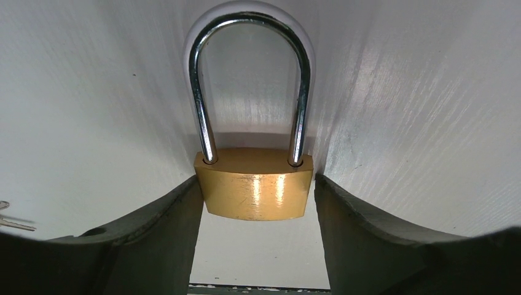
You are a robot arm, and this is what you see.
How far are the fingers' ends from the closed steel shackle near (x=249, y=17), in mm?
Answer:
90 mm
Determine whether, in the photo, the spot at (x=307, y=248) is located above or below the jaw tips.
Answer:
below
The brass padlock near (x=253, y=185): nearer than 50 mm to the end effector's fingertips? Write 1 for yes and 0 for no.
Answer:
1
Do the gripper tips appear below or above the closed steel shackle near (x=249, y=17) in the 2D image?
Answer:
below
